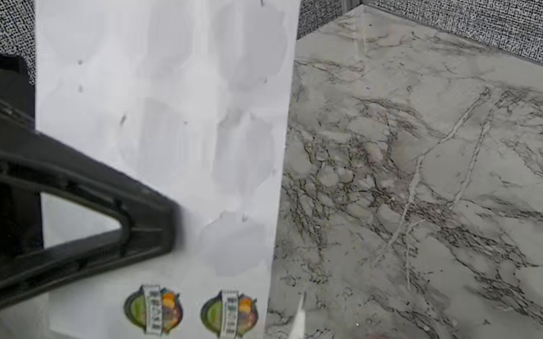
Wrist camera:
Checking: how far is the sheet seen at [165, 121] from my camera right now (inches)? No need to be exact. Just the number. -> 5
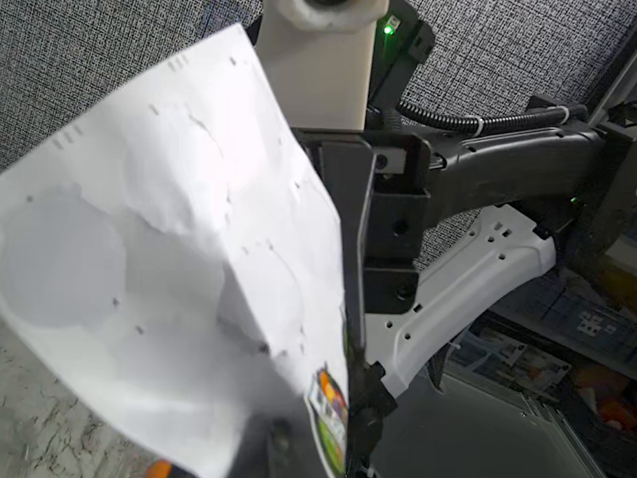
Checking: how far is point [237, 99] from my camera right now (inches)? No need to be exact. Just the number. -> 3
